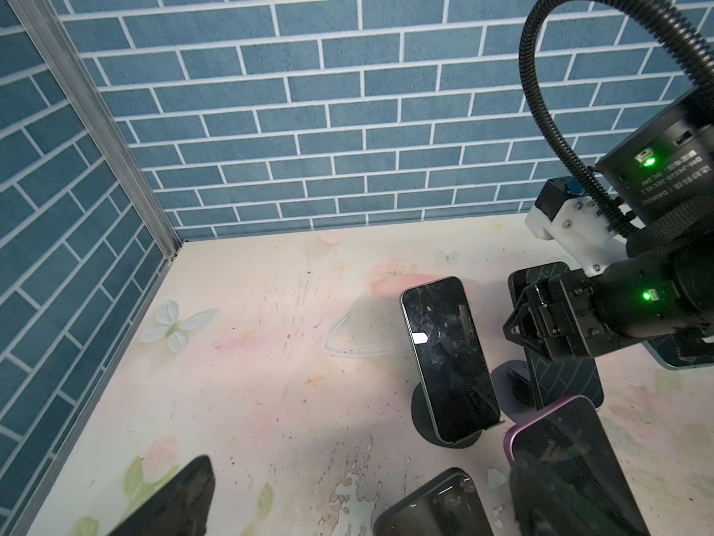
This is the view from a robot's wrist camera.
From the camera's view, which way, left or right, would the glossy phone seen at (446, 366) need to slide to meet the gripper?
A: right B: left
B: left
Under the rule 'ignore the glossy phone seen at (446, 366) unless it is the farther of it and the purple-edged phone seen at (545, 436) from the lens', is the glossy phone seen at (446, 366) ignored?
A: no B: yes
A: no
